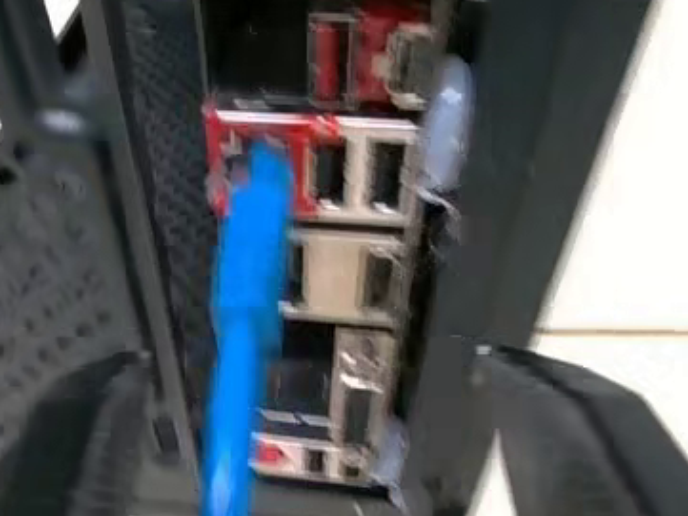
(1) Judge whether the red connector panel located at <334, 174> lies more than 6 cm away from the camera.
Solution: yes
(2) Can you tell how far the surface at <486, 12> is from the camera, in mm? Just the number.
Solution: 107
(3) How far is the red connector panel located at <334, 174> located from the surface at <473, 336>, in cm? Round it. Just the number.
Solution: 5
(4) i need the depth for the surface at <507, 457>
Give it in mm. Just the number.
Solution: 100
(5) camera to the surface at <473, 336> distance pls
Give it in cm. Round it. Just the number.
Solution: 15
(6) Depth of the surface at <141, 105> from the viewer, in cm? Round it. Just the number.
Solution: 12
